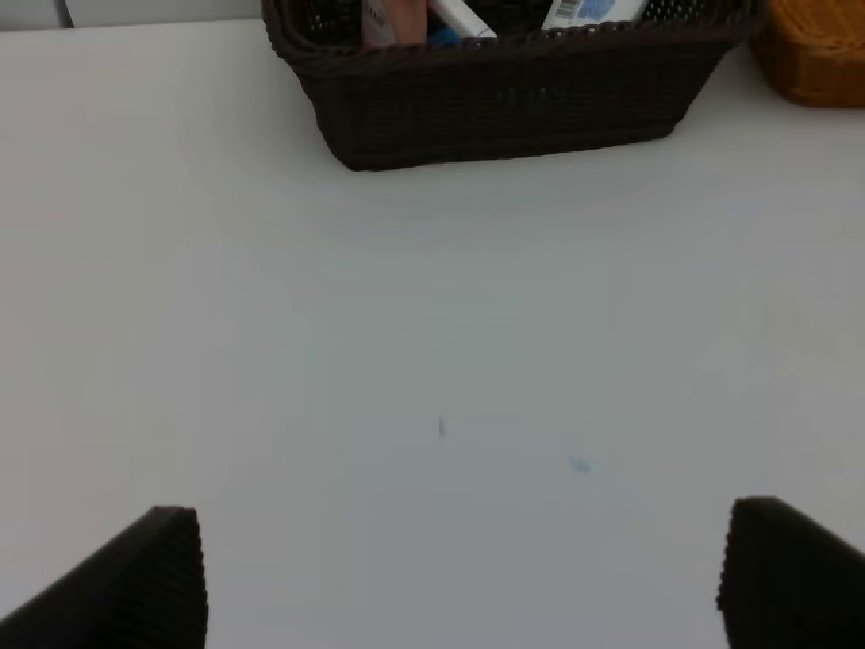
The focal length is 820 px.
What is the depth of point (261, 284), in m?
0.444
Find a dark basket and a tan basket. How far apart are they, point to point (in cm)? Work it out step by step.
Dark basket: pixel (533, 91), depth ≈ 46.2 cm
Tan basket: pixel (808, 47), depth ≈ 51.4 cm
Difference in the image plane ≈ 18.2 cm
Depth difference = 51.4 − 46.2 = 5.2 cm
Total distance = √(difference in the image plane² + depth difference²) = √(18.2² + 5.2²) = 18.9 cm
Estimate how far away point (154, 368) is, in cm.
40.8
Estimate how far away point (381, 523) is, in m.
0.358
